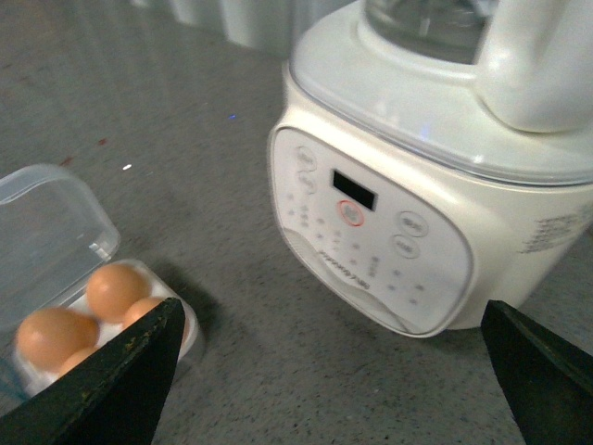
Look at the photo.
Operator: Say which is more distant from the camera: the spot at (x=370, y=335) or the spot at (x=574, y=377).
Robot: the spot at (x=370, y=335)
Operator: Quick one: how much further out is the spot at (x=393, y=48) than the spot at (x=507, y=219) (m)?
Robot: 0.053 m
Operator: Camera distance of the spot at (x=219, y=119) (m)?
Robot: 0.502 m
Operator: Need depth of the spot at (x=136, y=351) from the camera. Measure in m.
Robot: 0.076 m
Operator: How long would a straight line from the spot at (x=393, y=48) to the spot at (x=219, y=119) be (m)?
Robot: 0.339 m
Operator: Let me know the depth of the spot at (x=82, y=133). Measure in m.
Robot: 0.497 m
